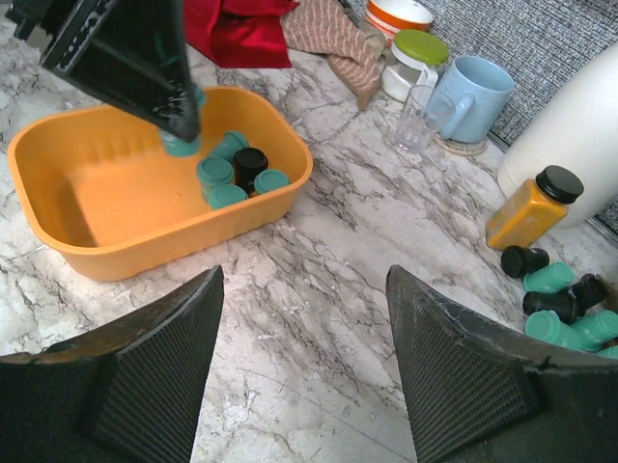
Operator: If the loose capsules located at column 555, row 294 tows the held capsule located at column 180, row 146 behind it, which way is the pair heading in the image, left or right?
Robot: right
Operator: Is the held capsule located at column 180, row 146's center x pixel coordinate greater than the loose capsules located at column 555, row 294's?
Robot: no
